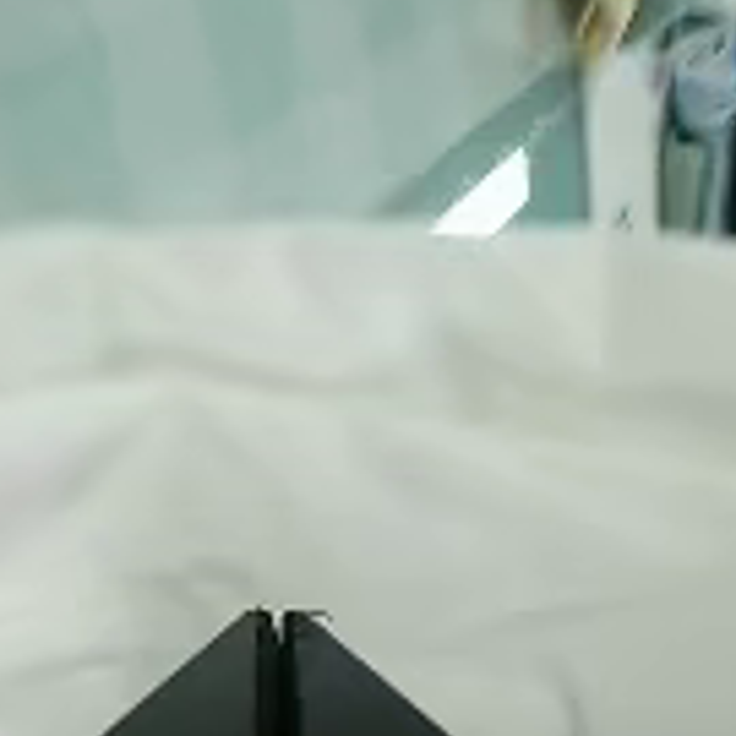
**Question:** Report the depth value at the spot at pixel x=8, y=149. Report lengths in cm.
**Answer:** Close to 26.3 cm.

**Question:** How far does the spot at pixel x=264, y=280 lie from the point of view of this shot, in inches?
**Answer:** Somewhere near 14.0 in.

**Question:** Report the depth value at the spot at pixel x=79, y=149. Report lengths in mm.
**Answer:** About 282 mm from the camera.

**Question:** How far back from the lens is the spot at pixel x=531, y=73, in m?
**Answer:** 0.516 m from the camera.

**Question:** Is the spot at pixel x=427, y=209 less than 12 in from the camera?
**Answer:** No

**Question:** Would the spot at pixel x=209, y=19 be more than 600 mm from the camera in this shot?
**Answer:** No

